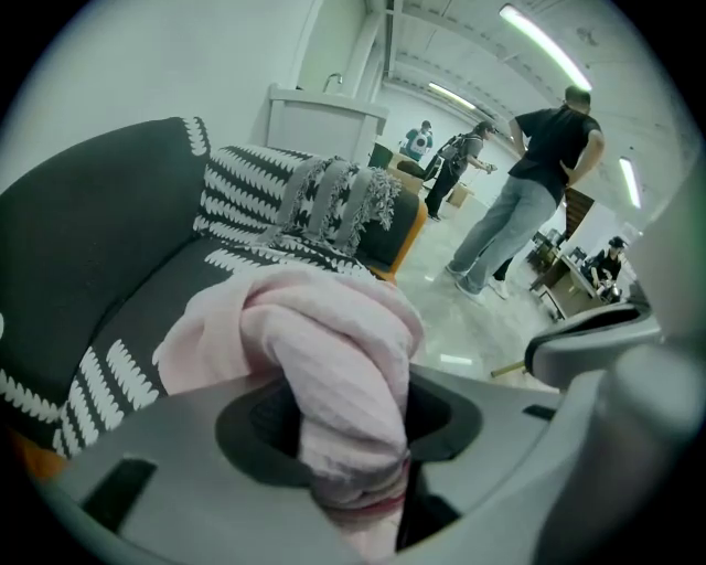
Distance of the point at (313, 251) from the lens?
about 0.339 m

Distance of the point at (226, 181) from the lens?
about 0.301 m

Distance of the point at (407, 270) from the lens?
about 1.071 m

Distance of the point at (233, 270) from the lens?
about 0.266 m

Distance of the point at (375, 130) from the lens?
about 0.525 m

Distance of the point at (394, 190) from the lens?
about 0.317 m

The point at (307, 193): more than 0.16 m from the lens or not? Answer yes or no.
yes

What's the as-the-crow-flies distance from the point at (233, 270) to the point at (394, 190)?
about 0.354 m

